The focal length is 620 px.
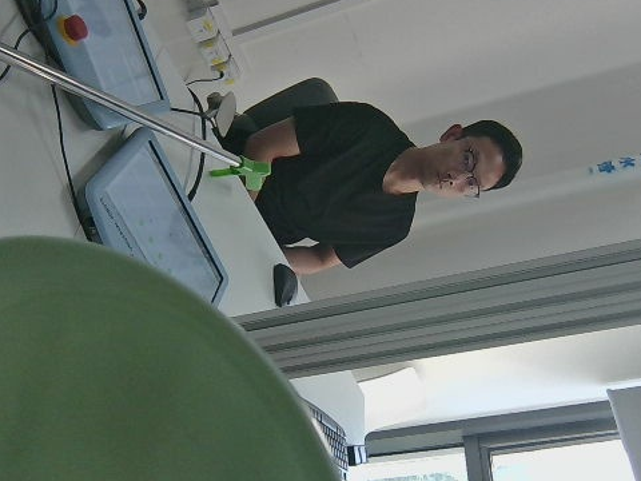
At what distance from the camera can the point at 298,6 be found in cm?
235.1

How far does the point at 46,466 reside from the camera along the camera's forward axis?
195 millimetres

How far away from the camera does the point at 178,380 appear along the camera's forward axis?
0.196 meters

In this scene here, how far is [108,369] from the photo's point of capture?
198 millimetres

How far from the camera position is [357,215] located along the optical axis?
171.2 centimetres

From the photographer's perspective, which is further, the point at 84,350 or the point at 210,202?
the point at 210,202

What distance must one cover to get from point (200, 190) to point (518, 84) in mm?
1791

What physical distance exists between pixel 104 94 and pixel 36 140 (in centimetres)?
10.5

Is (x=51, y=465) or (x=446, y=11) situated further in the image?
(x=446, y=11)

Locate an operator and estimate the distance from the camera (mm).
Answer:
(361, 181), 1665 mm

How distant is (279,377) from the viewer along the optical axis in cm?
19.1

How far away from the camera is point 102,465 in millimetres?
195

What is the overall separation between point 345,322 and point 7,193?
425 millimetres

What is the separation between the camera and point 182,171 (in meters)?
1.052

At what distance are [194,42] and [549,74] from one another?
4.552 ft

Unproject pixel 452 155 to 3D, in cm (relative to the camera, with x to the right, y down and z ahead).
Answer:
(32.6, -21.0, 155.3)

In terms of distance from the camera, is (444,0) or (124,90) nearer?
(124,90)

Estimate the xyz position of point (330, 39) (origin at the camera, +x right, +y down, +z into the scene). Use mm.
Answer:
(38, -773, 2437)
